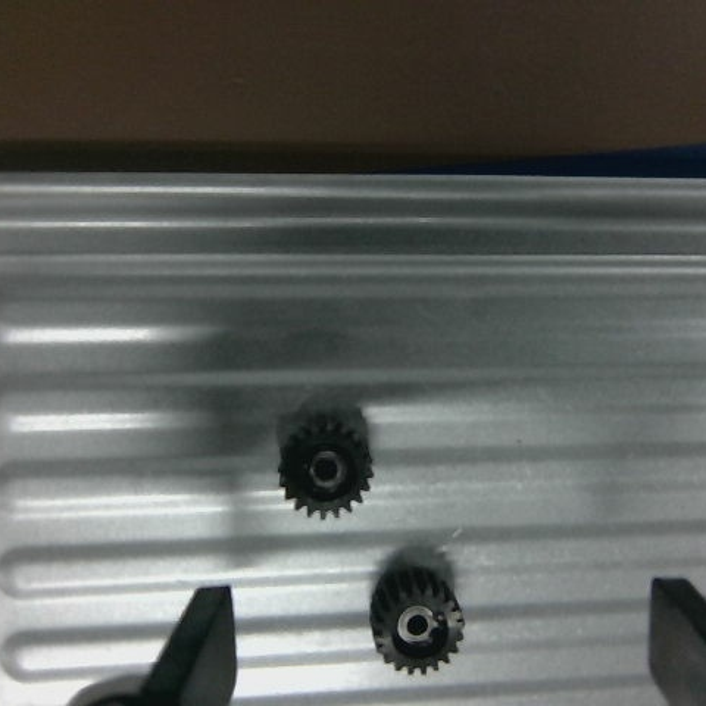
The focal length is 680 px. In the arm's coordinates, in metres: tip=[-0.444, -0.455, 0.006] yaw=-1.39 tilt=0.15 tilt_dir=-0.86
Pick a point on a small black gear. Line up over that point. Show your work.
Small black gear: at (418, 621)
Where the gripper would land: (437, 599)
Error right in the picture ≈ -0.004 m
Error up in the picture ≈ -0.006 m
Picture right, in the arm's axes = (cos(yaw), sin(yaw)) = (cos(-1.39), sin(-1.39)) = (0.180, -0.984)
Picture up, in the arm's axes = (-sin(yaw), cos(yaw)) = (0.984, 0.180)
Move = error right × picture right + error up × picture up = -0.004 × (0.180, -0.984) + (-0.006) × (0.984, 0.180) = (-0.007, 0.003) m
Target = tip + move = (-0.444, -0.455) + (-0.007, 0.003) = (-0.451, -0.452) m
Length of the move = √((-0.007)² + 0.003²) = 0.008 m
Lined up before the move (within 0.02 m)? 0.008 < 0.02, so yes
